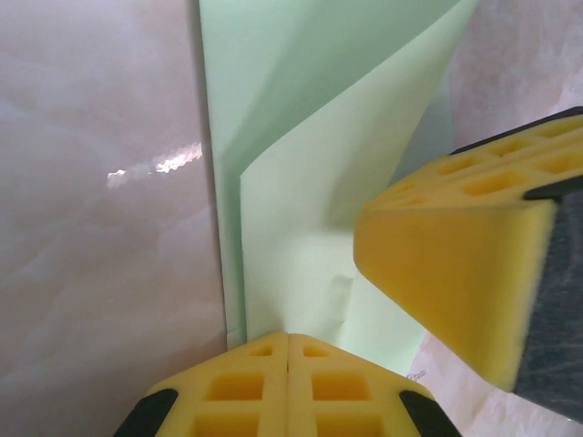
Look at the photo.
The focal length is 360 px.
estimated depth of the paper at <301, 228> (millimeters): 93
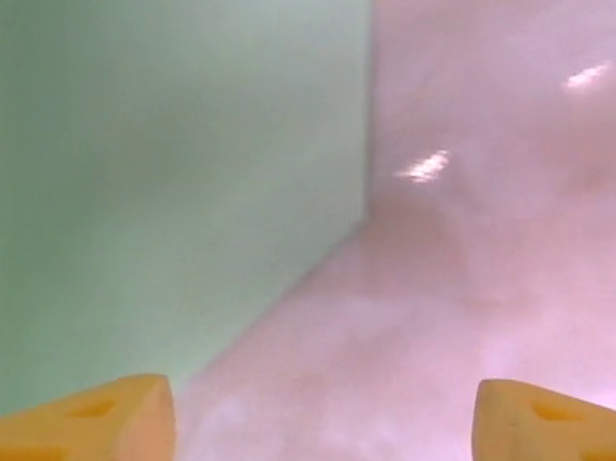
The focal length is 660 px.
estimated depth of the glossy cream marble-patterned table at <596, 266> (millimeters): 131
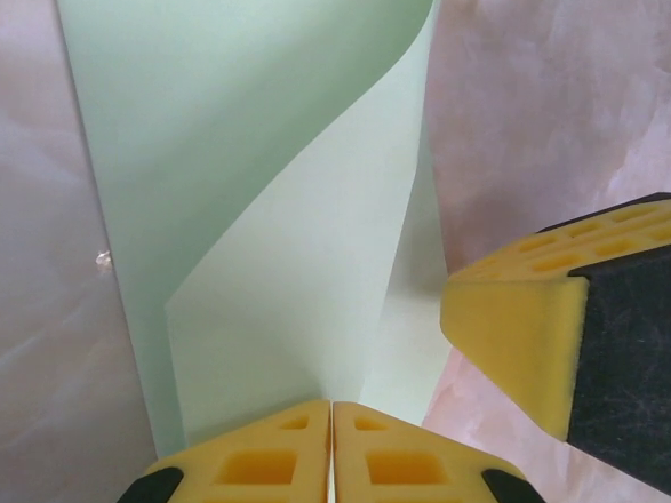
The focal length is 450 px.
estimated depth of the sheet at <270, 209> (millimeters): 107
